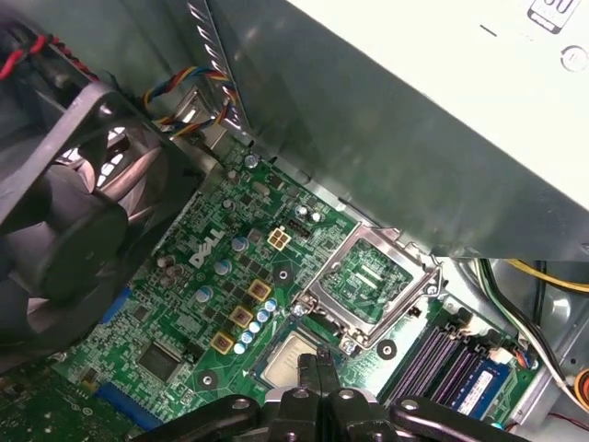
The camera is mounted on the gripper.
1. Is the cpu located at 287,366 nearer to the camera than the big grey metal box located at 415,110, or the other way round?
The big grey metal box.
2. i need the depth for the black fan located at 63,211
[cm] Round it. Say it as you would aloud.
Ten centimetres.
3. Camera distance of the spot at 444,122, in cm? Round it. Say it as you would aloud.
Eight centimetres.
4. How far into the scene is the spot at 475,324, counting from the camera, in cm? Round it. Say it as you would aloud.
Twenty centimetres.
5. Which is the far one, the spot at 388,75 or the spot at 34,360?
The spot at 34,360.
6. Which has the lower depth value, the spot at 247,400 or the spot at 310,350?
The spot at 247,400.
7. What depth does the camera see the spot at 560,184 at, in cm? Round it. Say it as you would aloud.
Eight centimetres.
